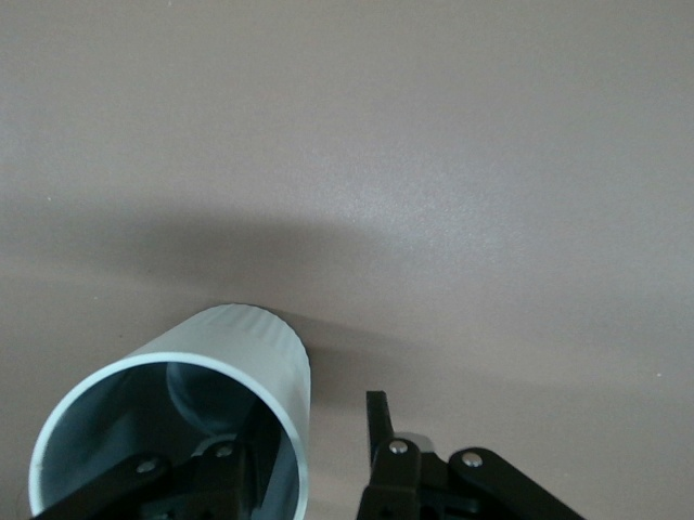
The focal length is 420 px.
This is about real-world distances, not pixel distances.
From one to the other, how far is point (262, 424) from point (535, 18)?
0.216m

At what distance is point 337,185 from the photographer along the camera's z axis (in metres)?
0.203

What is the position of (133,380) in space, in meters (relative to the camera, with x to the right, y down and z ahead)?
(-0.091, 0.051, 0.176)

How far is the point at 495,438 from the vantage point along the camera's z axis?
22.0 centimetres

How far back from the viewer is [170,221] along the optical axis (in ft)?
0.661

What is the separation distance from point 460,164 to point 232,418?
170mm

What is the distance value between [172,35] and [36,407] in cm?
19.4

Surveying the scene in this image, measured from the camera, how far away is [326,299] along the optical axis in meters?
0.209

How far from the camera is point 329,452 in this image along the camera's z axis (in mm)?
217

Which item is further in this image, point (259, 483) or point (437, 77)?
point (437, 77)

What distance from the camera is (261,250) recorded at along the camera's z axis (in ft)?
0.672

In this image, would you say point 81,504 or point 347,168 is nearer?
point 81,504

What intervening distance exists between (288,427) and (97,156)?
0.159 metres

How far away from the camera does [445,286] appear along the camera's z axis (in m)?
0.210

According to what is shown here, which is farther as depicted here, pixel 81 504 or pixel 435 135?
pixel 435 135

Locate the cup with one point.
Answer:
(255, 347)

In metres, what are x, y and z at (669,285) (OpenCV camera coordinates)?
(0.166, 0.012, 0.215)

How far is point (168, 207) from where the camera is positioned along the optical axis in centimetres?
20.1
